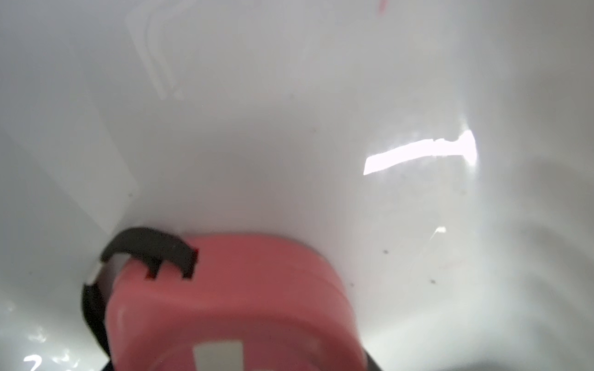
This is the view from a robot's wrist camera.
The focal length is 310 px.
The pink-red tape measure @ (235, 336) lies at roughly six centimetres from the camera.
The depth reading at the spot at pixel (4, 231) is six centimetres.
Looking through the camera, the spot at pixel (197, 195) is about seven centimetres away.
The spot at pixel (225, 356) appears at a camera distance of six centimetres.
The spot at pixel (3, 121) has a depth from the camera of five centimetres.
